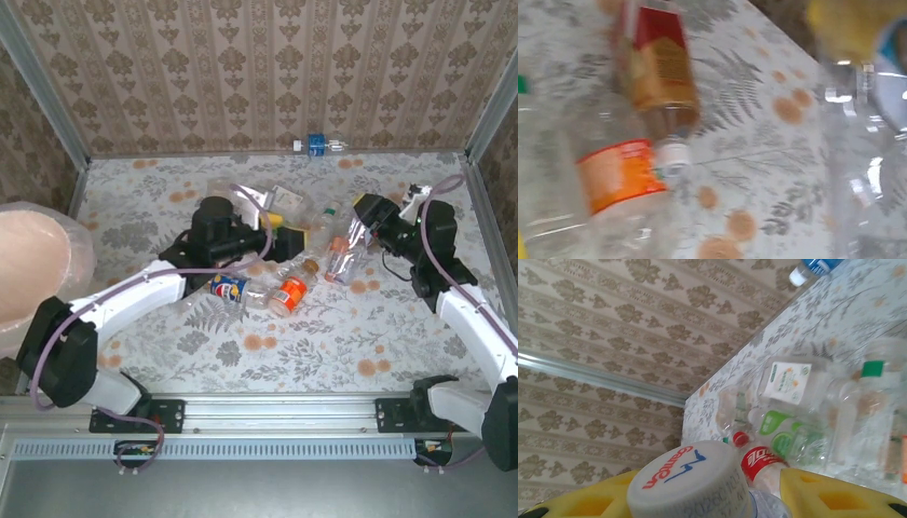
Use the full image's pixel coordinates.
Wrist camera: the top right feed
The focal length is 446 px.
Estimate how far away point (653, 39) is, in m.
0.40
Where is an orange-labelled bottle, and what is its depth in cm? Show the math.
Location: (614, 175)
Endpoints: (592, 211), (668, 191)
Apparent size = √((668 - 592)² + (211 - 191)²) = 79 px
True size ≈ 5.4 cm
Distance = focal length × true size / apparent size = 446 × 5.4 / 79 = 30.5 cm
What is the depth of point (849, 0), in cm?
19.6
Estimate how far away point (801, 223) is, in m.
0.42
